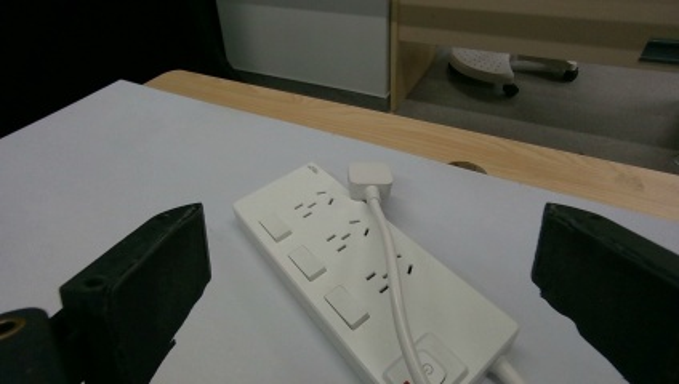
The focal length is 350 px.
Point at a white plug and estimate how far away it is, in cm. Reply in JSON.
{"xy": [369, 175], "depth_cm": 28.5}
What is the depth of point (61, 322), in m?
0.057
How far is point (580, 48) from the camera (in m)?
1.100
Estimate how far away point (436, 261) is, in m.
0.236
